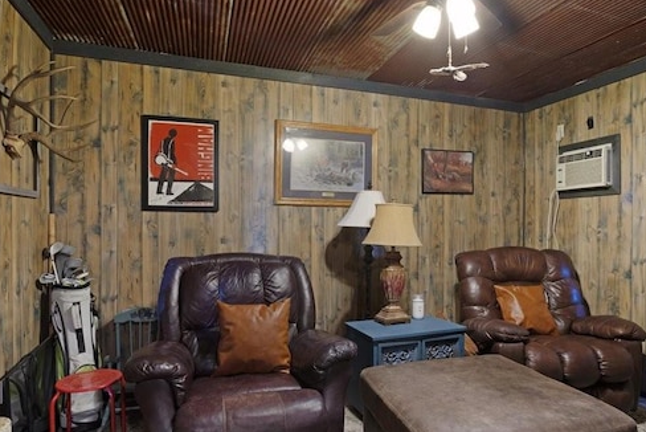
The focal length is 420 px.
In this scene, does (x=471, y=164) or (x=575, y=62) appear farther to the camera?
(x=471, y=164)

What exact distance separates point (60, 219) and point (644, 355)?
426 centimetres

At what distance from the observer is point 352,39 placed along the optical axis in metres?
2.82

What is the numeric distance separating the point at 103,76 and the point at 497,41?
2697 mm

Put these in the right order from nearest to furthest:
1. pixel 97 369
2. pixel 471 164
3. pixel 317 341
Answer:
pixel 317 341 → pixel 97 369 → pixel 471 164

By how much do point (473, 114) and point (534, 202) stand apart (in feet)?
3.41

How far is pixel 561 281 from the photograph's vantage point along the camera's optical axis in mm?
3195

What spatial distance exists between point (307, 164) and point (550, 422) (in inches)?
95.6

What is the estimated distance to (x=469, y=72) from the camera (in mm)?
3350

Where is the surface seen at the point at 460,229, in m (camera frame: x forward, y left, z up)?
(3.84, -1.29, -0.13)

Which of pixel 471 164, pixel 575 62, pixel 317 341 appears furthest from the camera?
pixel 471 164

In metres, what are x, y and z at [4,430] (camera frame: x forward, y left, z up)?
(0.92, 0.68, -0.46)

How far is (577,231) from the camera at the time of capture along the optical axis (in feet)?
11.5

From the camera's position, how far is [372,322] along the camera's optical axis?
2956 mm

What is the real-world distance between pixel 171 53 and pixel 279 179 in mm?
1164

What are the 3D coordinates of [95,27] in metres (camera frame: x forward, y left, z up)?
(2.73, 1.40, 1.17)

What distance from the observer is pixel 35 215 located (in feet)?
8.63

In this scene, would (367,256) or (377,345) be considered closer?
(377,345)

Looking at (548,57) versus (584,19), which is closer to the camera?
(584,19)

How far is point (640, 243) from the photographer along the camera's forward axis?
2981 millimetres

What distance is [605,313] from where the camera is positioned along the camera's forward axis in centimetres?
323

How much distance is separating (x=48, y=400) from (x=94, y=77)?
2.08 meters

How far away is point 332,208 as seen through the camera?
347 centimetres
